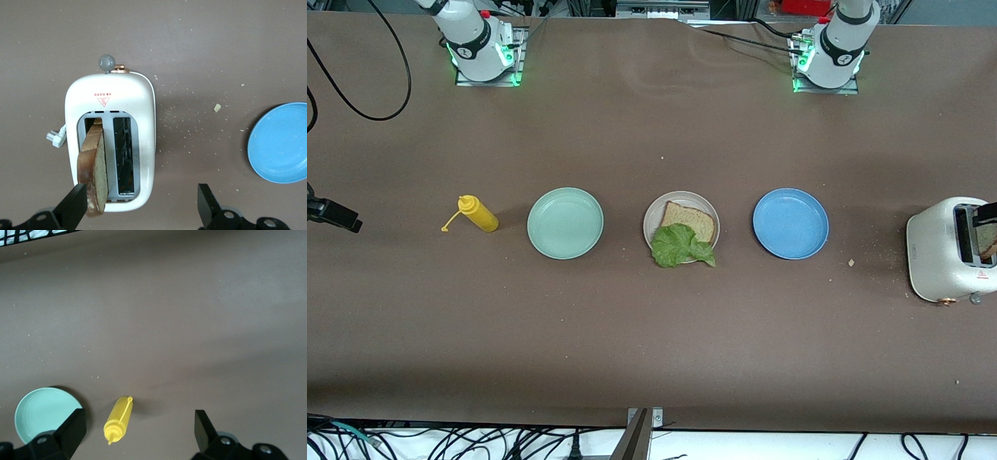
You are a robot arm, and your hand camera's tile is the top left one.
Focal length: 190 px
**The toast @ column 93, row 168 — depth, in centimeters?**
21.7

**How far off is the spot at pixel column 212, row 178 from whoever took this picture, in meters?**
0.468

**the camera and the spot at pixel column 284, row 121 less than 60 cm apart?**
yes

